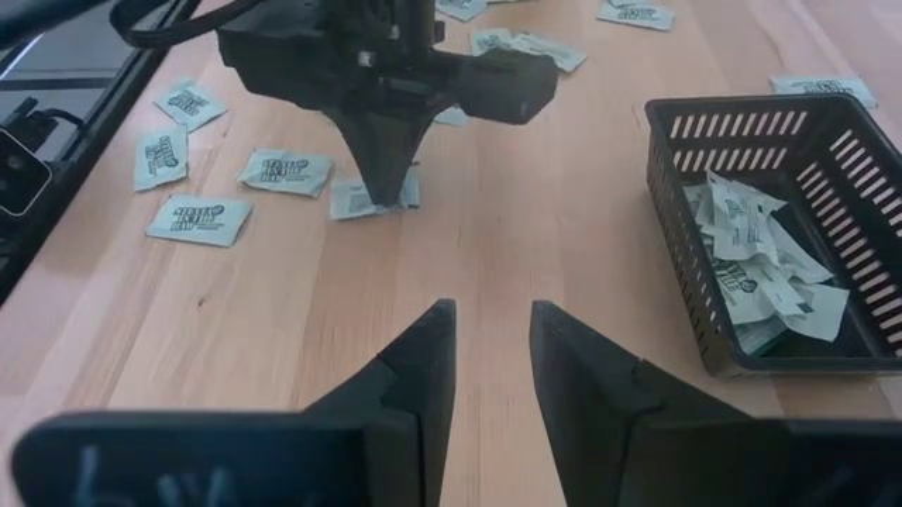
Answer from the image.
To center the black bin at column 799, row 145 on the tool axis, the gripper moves 19.8 centimetres to the right and 2.3 centimetres up.
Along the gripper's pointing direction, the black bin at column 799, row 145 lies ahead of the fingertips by 17.9 centimetres.
